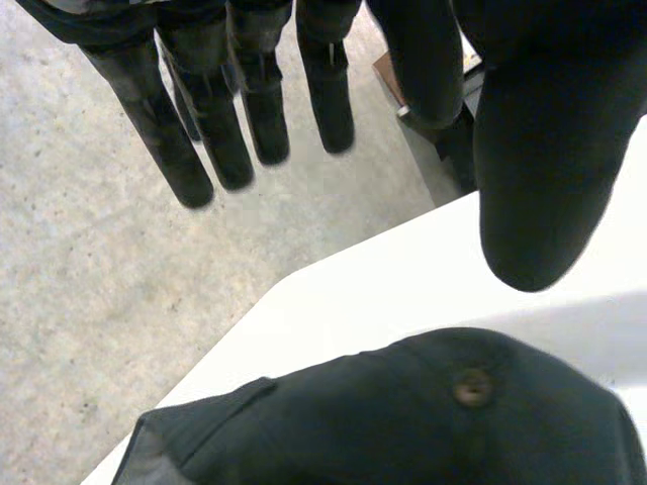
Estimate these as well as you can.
Can you tell how far pixel column 36, row 155 is from the camera?
A) 64.3 centimetres B) 36.1 centimetres C) 114.3 centimetres
-> A)
What is the depth value of pixel column 365, row 170?
A) 555.3 centimetres B) 342.2 centimetres C) 210.9 centimetres D) 129.9 centimetres
-> D)
Pixel column 96, row 401 from pixel column 198, row 304, distance?
A) 43.1 centimetres B) 12.0 centimetres C) 22.7 centimetres
-> C)
Please tell me the depth of pixel column 151, row 343 as seen from the camera.
A) 66.7 centimetres B) 103.1 centimetres
-> A)
